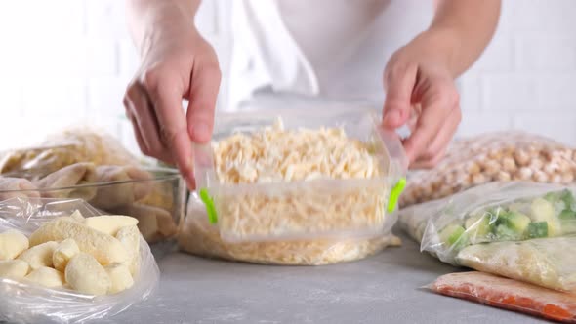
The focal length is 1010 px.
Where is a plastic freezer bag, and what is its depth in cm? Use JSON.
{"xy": [273, 251], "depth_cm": 94.1}
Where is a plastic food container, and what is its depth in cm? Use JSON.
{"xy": [309, 194], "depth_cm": 85.7}
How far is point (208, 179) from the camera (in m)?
0.866
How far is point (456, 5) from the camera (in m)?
1.149
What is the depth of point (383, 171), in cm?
88.4
